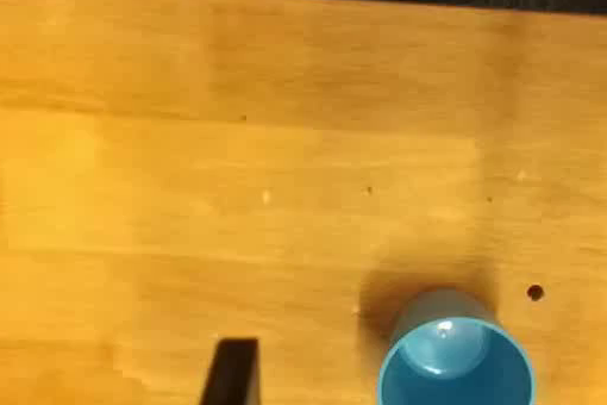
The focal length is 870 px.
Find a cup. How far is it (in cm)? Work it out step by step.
Location: (455, 392)
Edges: (378, 393), (533, 384)
Size in pixels = sqrt((533 - 378)^2 + (393 - 384)^2) = 155 px
Real size ≈ 8.3 cm
Distance = focal length * real size / size in pixels = 870 * 8.3 / 155 = 46.6 cm
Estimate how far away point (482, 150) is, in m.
0.48
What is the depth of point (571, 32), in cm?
46.0
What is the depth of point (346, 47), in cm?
46.8
